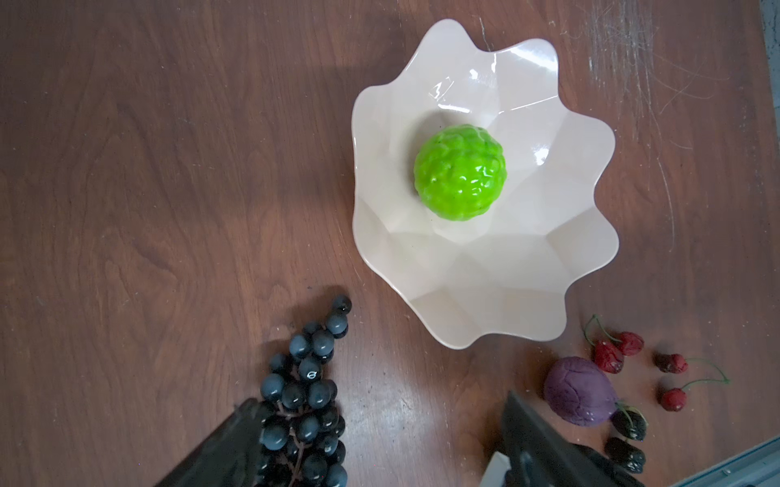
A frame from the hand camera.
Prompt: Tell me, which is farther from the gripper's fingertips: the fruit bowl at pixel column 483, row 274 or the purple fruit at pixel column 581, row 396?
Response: the purple fruit

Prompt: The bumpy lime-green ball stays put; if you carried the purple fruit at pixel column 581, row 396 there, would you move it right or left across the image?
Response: left

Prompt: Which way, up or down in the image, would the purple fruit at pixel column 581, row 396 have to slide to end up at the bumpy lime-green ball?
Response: up

